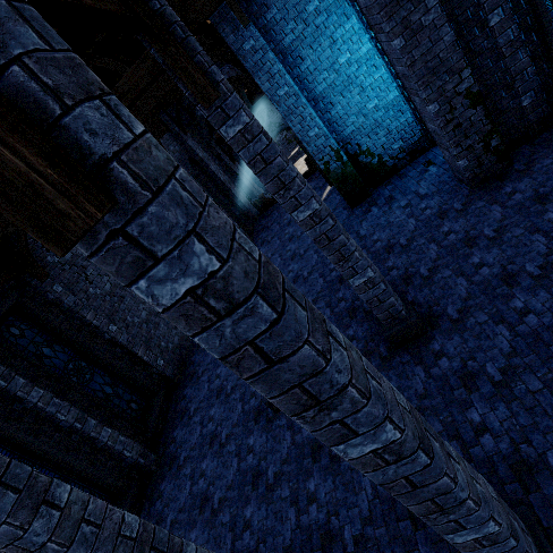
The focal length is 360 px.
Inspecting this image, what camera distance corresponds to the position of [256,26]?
32.9 ft

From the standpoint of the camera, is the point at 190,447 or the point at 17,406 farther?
the point at 190,447

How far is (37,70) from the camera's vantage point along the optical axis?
1.23 m

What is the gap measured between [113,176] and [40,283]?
10.5 metres

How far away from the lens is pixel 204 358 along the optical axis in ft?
40.6

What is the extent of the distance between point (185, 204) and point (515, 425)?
554 cm

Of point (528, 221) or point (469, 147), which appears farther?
point (469, 147)

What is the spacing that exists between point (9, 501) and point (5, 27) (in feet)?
11.4

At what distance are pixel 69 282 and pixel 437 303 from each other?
10215 millimetres

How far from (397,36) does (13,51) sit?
8014mm

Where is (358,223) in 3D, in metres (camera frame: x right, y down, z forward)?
(2.61, -1.69, 11.72)

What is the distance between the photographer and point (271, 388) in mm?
2025

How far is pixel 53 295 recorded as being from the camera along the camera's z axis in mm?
10169

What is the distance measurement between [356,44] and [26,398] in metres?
12.4

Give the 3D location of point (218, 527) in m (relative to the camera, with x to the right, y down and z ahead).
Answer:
(-1.17, 4.97, 7.11)

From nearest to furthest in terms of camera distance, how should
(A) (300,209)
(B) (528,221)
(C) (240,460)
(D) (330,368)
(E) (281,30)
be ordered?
(D) (330,368)
(A) (300,209)
(B) (528,221)
(C) (240,460)
(E) (281,30)

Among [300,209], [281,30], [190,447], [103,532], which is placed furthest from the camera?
[281,30]

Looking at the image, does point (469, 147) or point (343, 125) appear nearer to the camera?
point (469, 147)

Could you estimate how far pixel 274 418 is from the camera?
8.14 metres

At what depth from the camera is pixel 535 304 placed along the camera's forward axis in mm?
6016

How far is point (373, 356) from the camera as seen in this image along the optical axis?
24.6ft

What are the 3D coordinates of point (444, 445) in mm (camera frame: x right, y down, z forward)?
(1334, 1349, 2905)

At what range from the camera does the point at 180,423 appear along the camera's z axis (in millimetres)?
10575
